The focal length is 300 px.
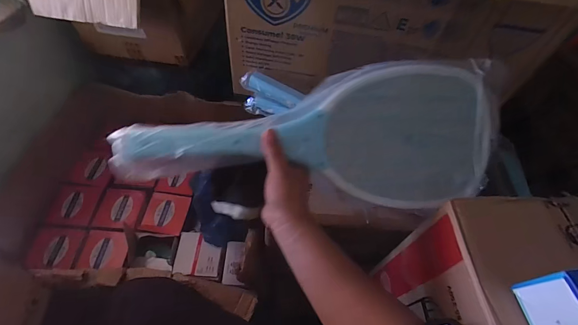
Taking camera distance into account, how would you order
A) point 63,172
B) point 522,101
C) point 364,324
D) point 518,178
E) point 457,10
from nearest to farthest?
point 364,324 < point 457,10 < point 518,178 < point 63,172 < point 522,101

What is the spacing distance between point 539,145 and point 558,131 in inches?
3.97

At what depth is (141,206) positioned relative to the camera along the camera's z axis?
872mm

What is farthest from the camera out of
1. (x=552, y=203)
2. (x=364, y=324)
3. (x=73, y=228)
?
(x=73, y=228)

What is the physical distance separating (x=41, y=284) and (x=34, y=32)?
642 millimetres

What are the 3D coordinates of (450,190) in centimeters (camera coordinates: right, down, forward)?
(24.4, 4.2, 45.2)

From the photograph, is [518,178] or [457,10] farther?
[518,178]

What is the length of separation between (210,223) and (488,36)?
0.725 meters

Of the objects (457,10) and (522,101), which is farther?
(522,101)

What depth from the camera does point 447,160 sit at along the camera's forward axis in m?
0.450

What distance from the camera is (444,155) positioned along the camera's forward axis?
1.473ft

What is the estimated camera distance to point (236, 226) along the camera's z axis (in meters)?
0.826

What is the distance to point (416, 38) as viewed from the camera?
0.567 metres

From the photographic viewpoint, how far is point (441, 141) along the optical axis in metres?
0.448

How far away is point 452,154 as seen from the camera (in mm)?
448

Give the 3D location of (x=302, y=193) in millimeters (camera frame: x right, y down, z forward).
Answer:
(19, 43, 408)

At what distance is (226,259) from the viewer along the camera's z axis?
0.791 meters

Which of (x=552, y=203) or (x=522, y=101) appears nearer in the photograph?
(x=552, y=203)

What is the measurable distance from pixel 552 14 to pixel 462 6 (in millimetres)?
141

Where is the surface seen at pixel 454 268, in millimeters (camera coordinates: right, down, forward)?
(219, 140, 397)

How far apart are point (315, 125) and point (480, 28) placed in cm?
36.2

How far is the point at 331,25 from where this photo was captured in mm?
572

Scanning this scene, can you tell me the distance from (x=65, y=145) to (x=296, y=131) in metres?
0.877
